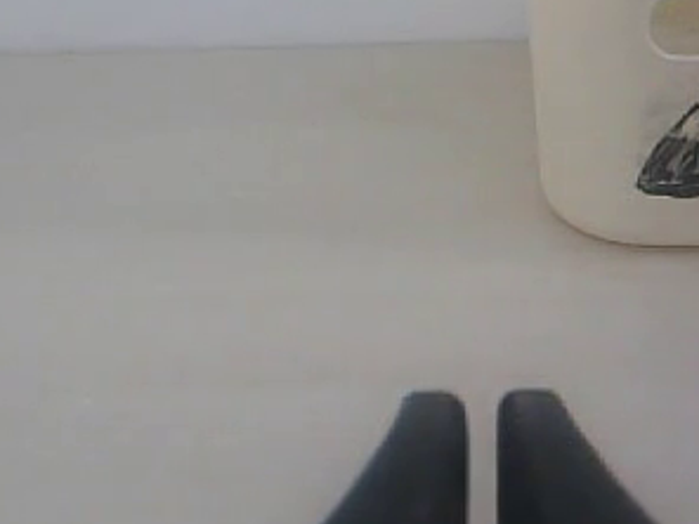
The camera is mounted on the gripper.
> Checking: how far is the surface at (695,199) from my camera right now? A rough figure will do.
456 mm
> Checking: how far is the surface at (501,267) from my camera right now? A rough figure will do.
481 mm
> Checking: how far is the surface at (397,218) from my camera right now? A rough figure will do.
521 mm
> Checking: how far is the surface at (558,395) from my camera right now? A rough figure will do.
409 mm
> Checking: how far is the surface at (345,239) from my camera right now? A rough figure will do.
512 mm
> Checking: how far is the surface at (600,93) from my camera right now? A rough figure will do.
439 mm
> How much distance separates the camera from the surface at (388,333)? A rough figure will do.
450 mm
